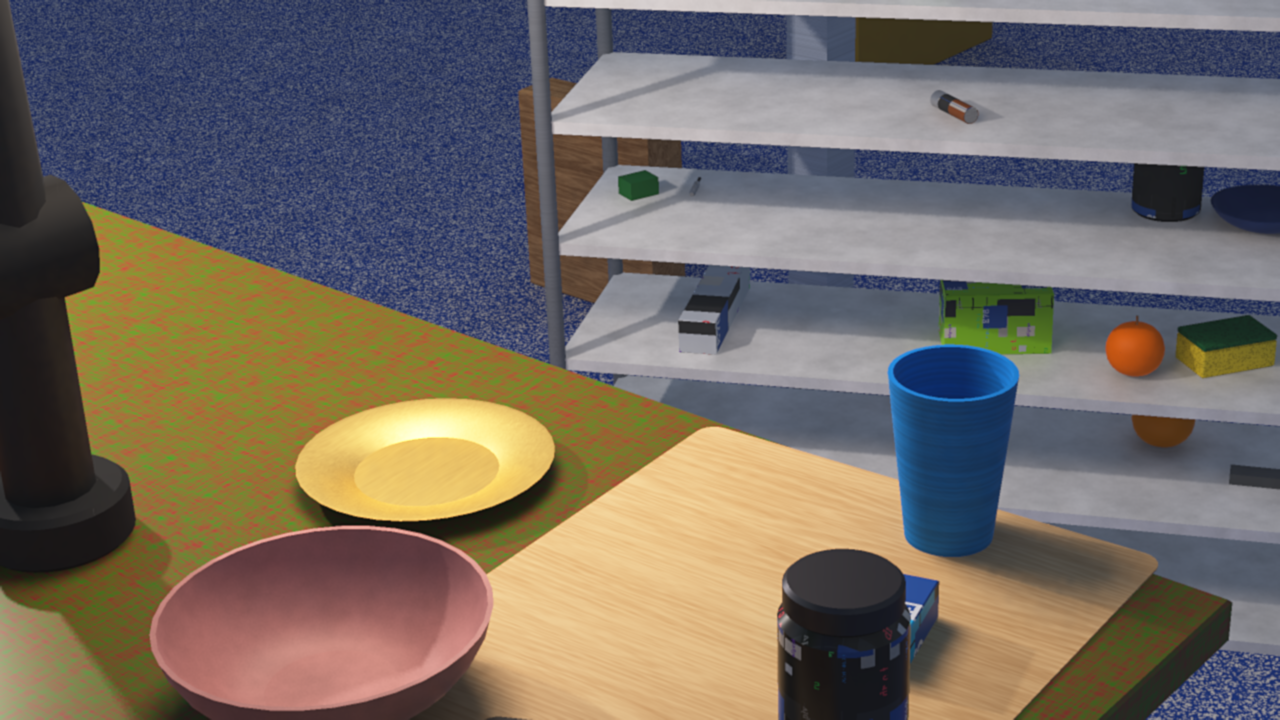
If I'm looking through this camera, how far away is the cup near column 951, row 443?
116.6 centimeters
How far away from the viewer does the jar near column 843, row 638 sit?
92.8 centimeters
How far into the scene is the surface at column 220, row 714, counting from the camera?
102.0 centimeters
